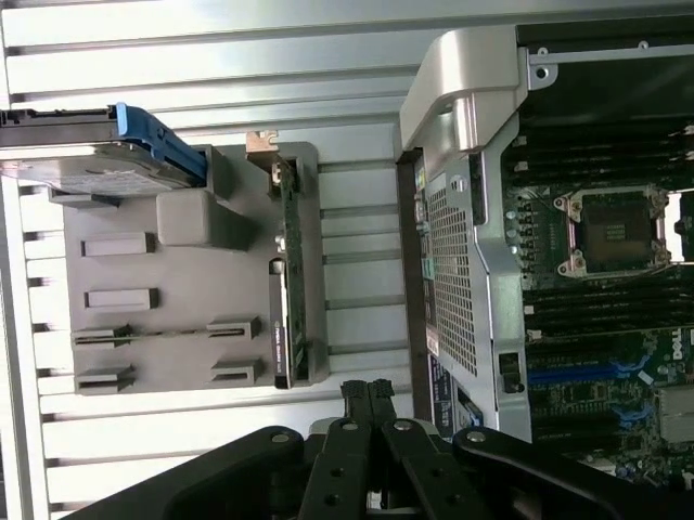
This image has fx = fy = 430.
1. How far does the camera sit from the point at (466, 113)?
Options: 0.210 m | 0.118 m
0.210 m
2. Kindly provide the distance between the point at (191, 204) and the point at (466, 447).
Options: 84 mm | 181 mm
181 mm
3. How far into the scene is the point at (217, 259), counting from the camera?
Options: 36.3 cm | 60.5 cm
36.3 cm
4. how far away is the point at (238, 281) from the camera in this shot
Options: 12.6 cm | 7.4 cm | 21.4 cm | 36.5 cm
36.5 cm
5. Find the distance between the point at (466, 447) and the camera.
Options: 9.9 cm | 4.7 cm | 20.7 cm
9.9 cm
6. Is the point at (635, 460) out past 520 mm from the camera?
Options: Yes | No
No
